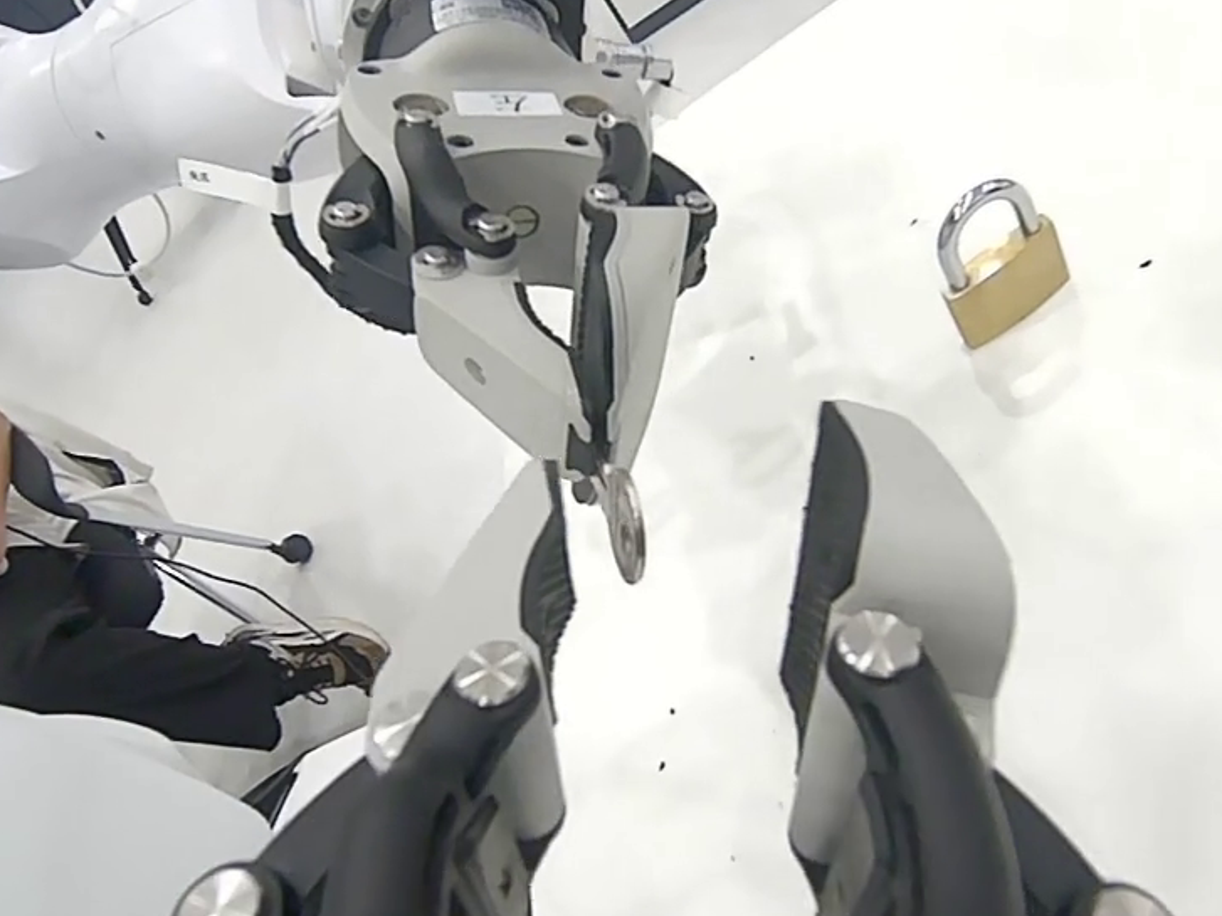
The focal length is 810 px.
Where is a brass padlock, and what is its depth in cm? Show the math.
Location: (1012, 278)
Edges: (946, 284), (1052, 225)
Apparent size = sqrt((1052 - 946)^2 + (284 - 225)^2) = 121 px
Actual size: about 4.1 cm
Distance = focal length * actual size / apparent size = 810 * 4.1 / 121 = 27.4 cm
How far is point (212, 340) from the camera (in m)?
2.882
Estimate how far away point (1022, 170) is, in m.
0.341
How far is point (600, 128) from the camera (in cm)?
18.1
